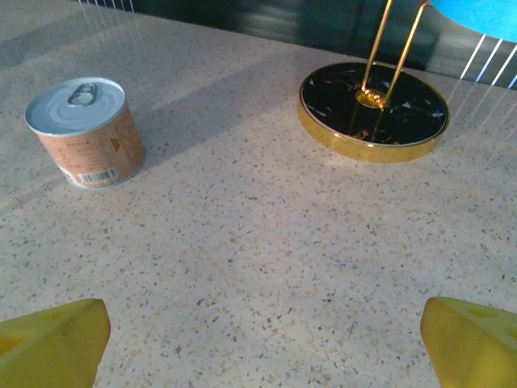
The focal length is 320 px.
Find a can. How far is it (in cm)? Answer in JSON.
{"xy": [85, 133], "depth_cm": 22.9}
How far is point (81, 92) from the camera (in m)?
0.260
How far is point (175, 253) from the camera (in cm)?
23.6
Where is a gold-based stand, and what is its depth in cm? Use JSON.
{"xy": [373, 111], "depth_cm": 31.9}
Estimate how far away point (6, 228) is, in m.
0.247
